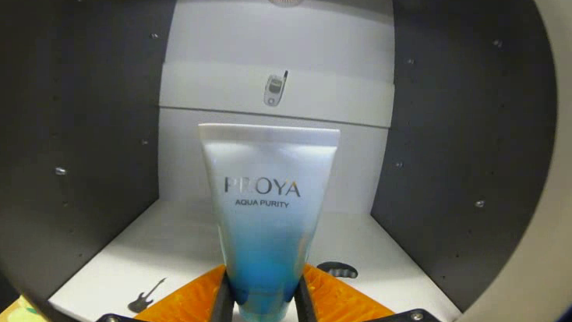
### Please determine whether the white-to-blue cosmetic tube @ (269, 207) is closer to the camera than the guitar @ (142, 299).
Yep.

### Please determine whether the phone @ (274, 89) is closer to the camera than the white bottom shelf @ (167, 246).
Nope.

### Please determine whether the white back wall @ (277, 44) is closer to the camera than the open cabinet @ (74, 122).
Nope.

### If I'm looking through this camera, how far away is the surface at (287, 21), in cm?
32.2cm.

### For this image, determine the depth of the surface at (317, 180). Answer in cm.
8.5cm.

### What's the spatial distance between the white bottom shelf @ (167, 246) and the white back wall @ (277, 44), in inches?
13.0in.

